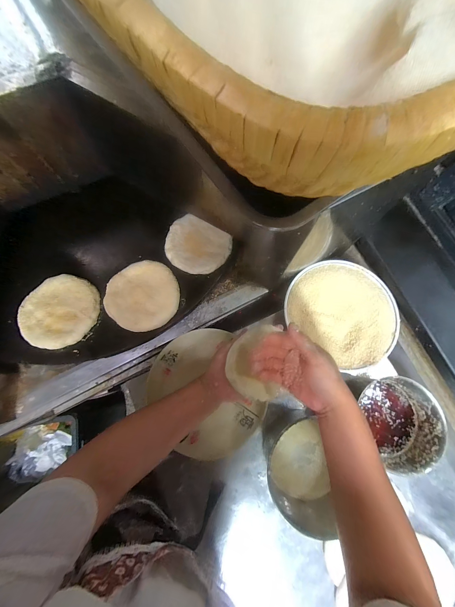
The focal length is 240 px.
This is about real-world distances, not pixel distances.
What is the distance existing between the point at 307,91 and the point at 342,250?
1.453 feet

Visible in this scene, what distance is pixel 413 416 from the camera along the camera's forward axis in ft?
1.56

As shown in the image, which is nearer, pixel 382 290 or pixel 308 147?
pixel 308 147

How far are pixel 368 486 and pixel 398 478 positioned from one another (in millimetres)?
323

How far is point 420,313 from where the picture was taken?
0.48 m

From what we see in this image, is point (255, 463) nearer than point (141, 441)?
No

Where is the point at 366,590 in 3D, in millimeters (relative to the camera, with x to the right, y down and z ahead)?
(154, 317, 265)

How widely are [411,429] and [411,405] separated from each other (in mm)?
46

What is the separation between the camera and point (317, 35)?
19.8 centimetres

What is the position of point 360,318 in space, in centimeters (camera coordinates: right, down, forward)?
(28.0, 3.2, 50.4)

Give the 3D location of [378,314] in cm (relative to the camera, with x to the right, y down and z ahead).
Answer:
(31.0, 2.3, 49.2)

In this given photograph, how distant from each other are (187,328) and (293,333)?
0.28 metres

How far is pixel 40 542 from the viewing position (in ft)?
0.64

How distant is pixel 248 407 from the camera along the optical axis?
0.51 meters

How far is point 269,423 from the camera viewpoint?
0.51 metres

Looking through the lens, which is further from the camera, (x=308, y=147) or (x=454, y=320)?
(x=454, y=320)

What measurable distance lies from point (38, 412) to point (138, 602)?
464 mm

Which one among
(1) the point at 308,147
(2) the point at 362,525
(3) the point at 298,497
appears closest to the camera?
(1) the point at 308,147

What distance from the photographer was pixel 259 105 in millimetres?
102

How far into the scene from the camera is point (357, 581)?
0.27m

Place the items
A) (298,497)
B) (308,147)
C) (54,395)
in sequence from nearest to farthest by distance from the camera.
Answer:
1. (308,147)
2. (298,497)
3. (54,395)

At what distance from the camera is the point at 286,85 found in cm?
20.3

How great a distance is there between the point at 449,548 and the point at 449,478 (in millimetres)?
121
